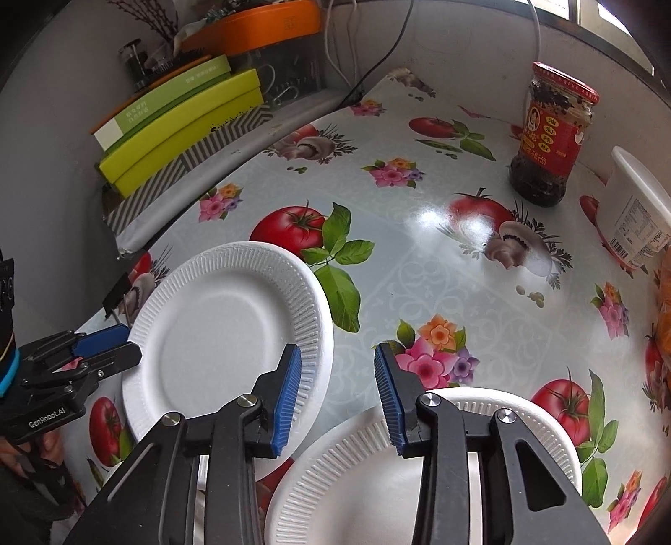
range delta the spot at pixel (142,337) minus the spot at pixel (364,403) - 3 centimetres
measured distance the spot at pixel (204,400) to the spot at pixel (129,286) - 17 centimetres
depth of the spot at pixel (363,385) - 14 centimetres
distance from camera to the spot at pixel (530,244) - 16 centimetres
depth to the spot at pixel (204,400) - 14 centimetres
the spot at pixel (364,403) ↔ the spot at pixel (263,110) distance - 44 centimetres
